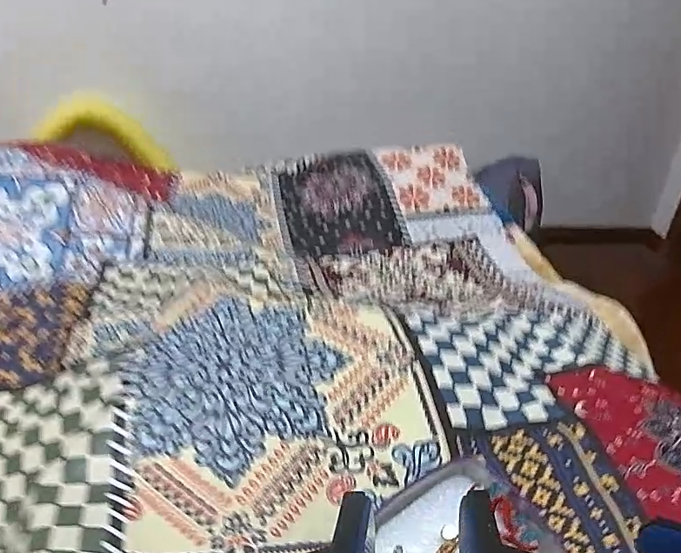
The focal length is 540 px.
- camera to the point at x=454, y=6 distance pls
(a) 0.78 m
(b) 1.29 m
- (b)
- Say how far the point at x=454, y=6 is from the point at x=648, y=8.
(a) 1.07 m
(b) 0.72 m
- (b)
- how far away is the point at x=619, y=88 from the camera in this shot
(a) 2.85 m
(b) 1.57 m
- (b)
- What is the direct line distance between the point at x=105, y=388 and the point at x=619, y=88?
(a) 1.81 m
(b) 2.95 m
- (a)
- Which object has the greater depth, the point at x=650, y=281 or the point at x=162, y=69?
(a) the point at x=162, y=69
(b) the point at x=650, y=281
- (b)
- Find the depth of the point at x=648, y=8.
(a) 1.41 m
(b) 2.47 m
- (a)
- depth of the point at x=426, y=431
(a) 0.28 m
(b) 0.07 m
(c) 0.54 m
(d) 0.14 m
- (a)
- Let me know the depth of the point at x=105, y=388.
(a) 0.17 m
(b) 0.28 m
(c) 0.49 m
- (b)
